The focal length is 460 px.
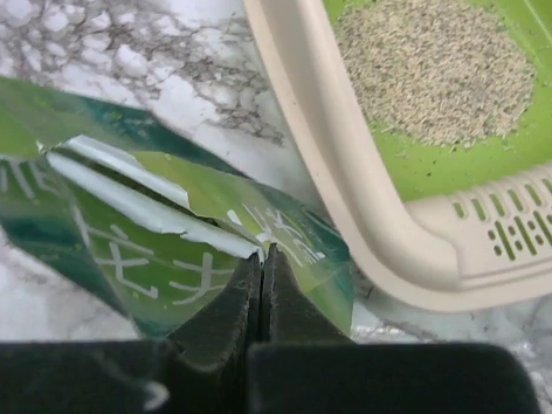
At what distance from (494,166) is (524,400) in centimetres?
38.3

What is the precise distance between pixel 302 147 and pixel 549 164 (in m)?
0.163

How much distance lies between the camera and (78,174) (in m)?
0.152

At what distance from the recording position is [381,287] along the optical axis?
27.5cm

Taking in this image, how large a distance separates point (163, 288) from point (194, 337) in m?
0.103

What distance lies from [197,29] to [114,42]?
7.9 centimetres

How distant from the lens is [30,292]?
14.56 inches

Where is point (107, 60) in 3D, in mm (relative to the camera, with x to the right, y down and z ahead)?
(-157, -137, 427)

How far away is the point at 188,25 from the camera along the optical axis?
0.433m

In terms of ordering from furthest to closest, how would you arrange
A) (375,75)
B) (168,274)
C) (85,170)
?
(375,75)
(168,274)
(85,170)

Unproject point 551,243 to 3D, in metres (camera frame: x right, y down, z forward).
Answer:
(0.163, 0.022, 0.266)

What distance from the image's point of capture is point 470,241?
10.54 inches

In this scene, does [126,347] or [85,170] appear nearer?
[126,347]

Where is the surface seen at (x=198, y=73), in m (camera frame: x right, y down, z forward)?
(-0.071, -0.122, 0.418)

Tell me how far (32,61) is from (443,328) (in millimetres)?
432

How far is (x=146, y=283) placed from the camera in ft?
0.598

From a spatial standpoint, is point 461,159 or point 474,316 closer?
point 474,316

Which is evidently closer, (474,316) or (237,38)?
(474,316)

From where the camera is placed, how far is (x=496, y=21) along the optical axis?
0.410 meters

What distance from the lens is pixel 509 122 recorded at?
1.257ft

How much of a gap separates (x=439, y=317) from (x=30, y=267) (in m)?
0.327

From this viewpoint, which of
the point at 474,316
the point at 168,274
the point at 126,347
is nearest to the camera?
the point at 126,347

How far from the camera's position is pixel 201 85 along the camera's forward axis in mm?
414
